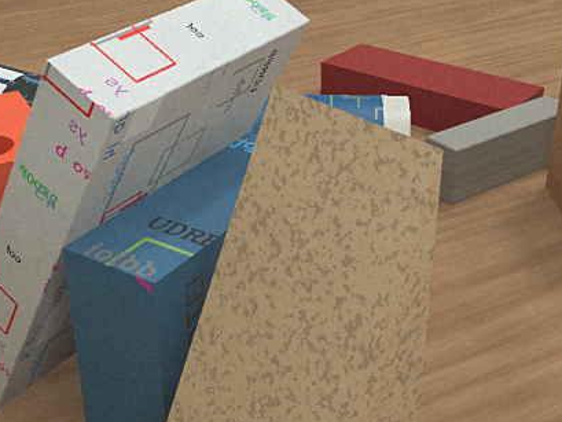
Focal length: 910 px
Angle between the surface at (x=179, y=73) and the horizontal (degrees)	29 deg
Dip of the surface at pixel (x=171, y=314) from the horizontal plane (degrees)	90 deg
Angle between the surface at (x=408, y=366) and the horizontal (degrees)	90 deg
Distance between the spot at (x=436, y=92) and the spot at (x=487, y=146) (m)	0.094 metres
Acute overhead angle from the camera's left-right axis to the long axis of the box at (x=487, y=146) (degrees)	36 deg
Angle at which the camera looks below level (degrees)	29 deg
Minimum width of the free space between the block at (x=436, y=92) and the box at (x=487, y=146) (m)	0.007 metres
